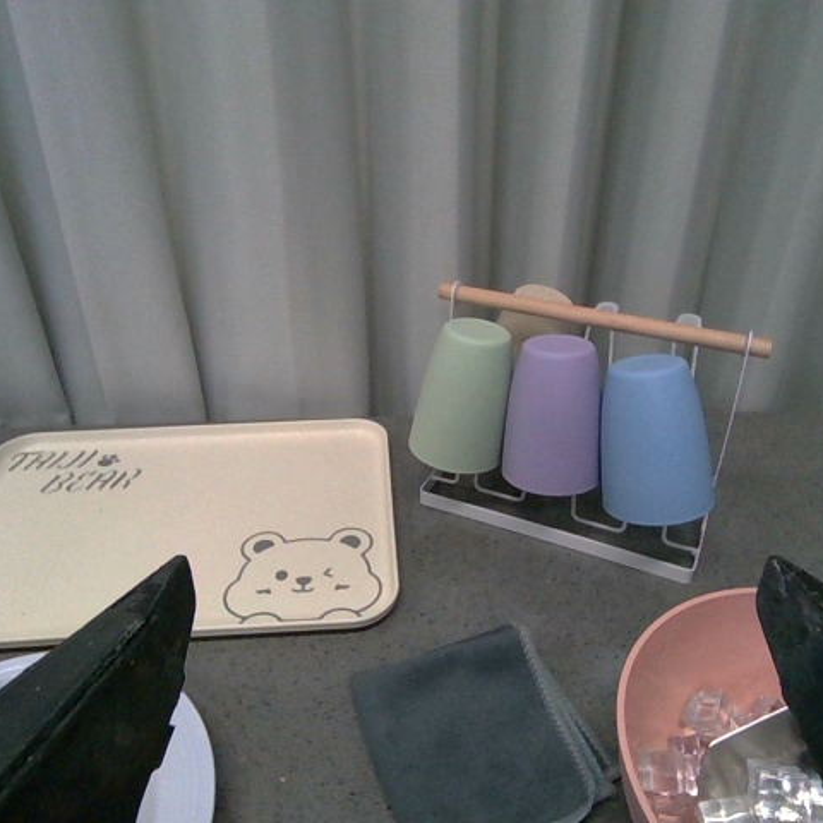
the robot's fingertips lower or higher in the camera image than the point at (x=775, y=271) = Lower
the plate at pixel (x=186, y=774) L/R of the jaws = Left
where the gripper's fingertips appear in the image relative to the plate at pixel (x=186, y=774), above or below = Above
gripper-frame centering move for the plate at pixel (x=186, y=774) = Left 12.8 cm, down 27.8 cm
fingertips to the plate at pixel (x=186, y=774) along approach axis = 14.4 cm
